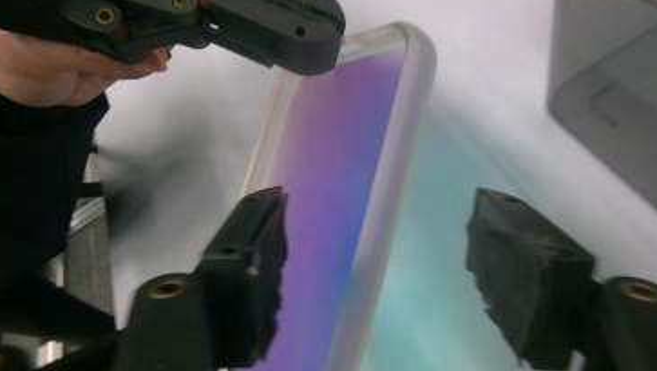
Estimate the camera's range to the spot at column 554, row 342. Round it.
7 centimetres
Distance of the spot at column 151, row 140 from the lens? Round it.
36 centimetres
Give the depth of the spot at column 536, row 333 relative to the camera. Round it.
7 centimetres
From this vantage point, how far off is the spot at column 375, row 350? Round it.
20 centimetres
